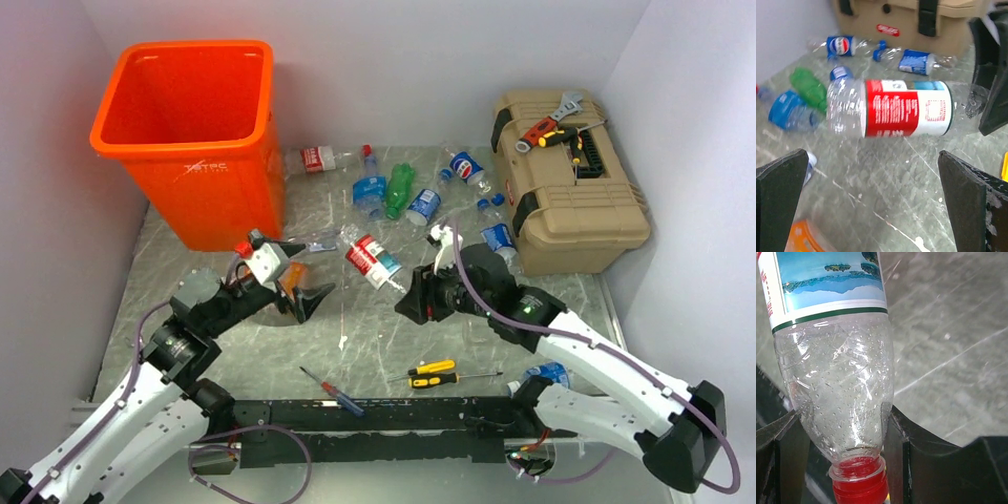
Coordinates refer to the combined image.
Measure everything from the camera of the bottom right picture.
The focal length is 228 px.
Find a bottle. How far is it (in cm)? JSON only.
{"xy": [835, 357], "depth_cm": 9.9}
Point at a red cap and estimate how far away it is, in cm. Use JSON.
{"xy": [859, 488], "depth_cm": 11.0}
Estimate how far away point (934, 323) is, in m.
0.29
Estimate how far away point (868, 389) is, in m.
0.10
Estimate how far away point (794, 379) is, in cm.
10.4
